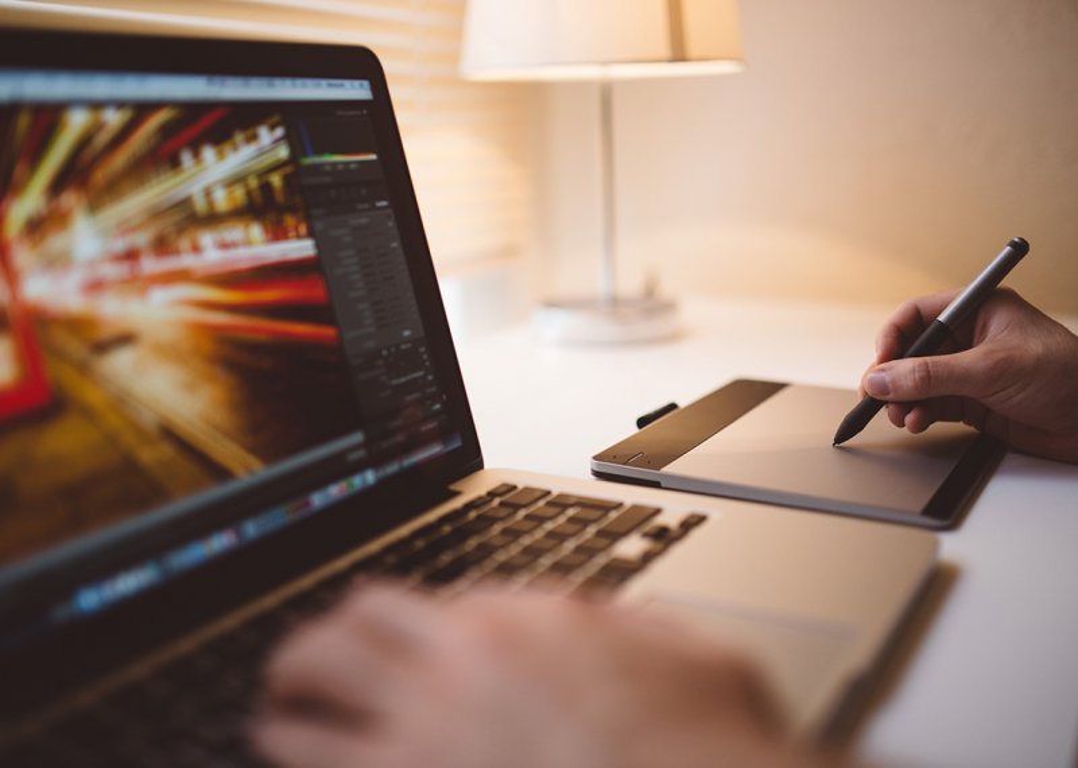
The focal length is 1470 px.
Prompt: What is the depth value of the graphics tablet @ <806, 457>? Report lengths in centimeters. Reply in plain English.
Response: The range from the camera to the graphics tablet @ <806, 457> is 82.3 centimeters.

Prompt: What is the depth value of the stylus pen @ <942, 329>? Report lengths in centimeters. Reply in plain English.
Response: The range from the camera to the stylus pen @ <942, 329> is 85.0 centimeters.

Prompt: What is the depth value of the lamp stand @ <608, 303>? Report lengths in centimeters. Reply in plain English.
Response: The range from the camera to the lamp stand @ <608, 303> is 123.6 centimeters.

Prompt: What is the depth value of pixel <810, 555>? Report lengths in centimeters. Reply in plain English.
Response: The range from the camera to pixel <810, 555> is 69.1 centimeters.

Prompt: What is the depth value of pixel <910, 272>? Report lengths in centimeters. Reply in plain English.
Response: The range from the camera to pixel <910, 272> is 129.9 centimeters.

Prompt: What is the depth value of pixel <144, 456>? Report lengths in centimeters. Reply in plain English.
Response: The range from the camera to pixel <144, 456> is 64.5 centimeters.

